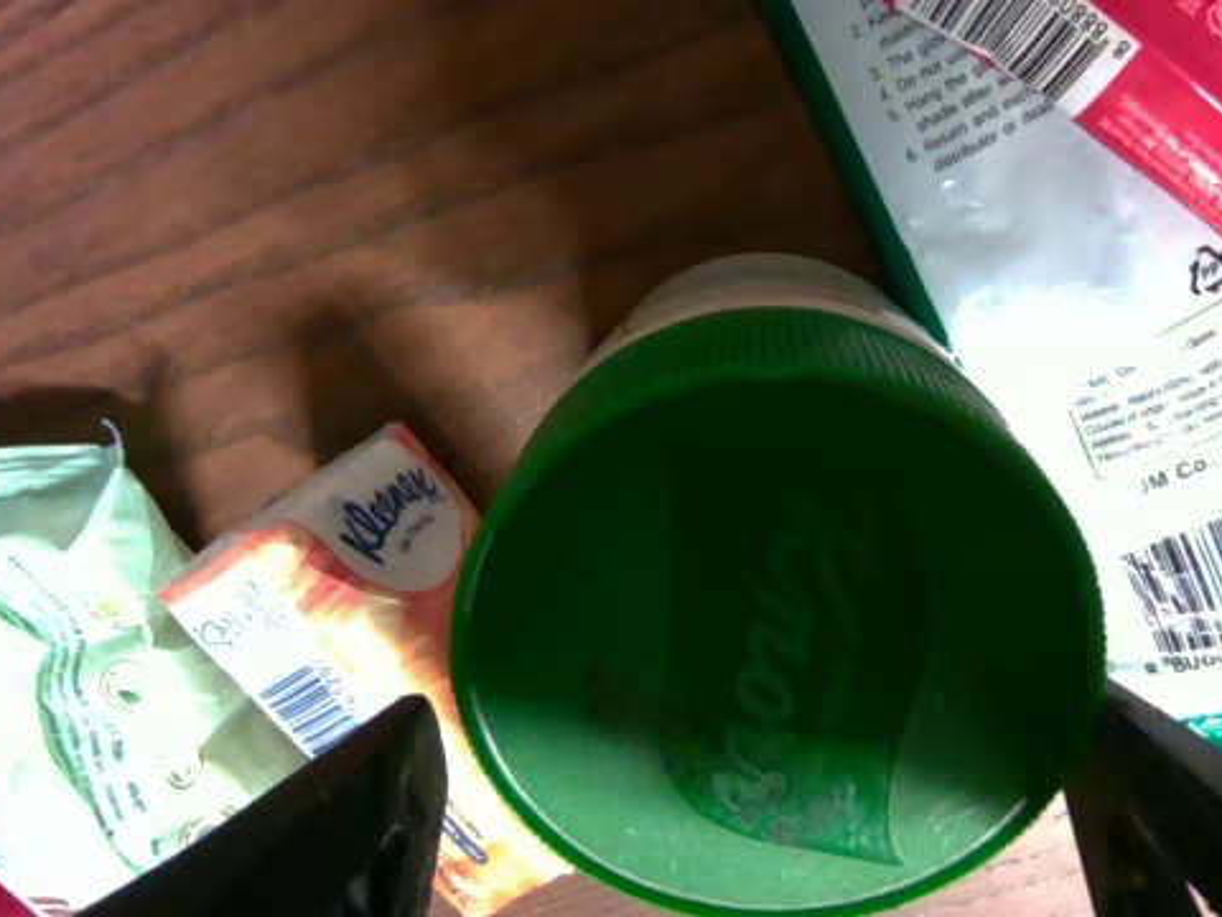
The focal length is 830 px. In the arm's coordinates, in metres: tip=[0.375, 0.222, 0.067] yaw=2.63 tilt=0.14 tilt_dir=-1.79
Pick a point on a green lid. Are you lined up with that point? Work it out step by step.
Green lid: pixel (777, 625)
Spot straight below the gripper: (730, 756)
Offset right in the picture: about 0.005 m
Offset up in the picture: about 0.020 m
Picture right, in the arm's axes = (cos(yaw), sin(yaw)) = (cos(2.63), sin(2.63)) = (-0.872, 0.490)
Picture up, in the arm's axes = (-sin(yaw), cos(yaw)) = (-0.490, -0.872)
Move = offset right * picture right + offset up * picture up = 0.005 * (-0.872, 0.490) + 0.020 * (-0.490, -0.872) = (-0.014, -0.015) m
Goal = tip + move = (0.375, 0.222) + (-0.014, -0.015) = (0.361, 0.207) m
Distance to move = sqrt((-0.014)^2 + (-0.015)^2) = 0.021 m
Lined up (within 0.02 m)? 0.021 >= 0.02, so no
